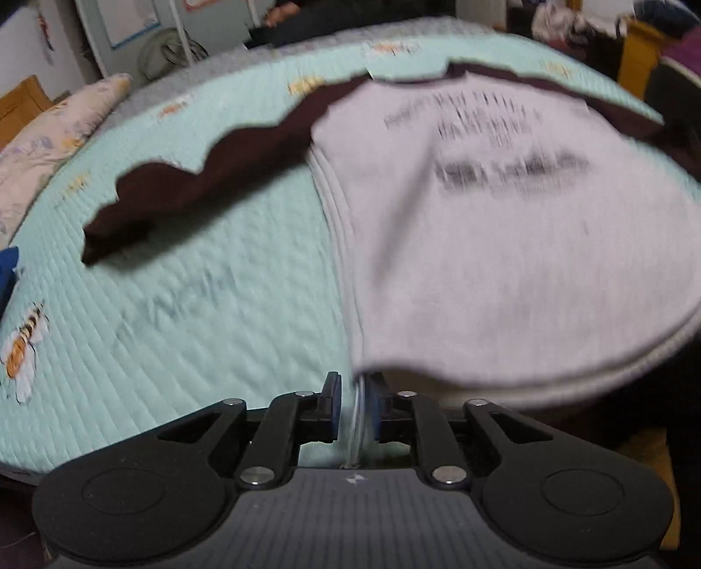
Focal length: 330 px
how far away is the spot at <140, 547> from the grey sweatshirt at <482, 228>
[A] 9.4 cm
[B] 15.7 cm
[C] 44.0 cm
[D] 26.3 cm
D
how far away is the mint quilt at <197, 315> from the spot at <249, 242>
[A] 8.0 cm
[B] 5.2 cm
A
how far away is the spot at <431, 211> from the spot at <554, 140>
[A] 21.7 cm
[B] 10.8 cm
A
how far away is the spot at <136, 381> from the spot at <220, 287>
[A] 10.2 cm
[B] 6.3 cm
A
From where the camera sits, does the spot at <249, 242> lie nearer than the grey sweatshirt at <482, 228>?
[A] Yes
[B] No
B
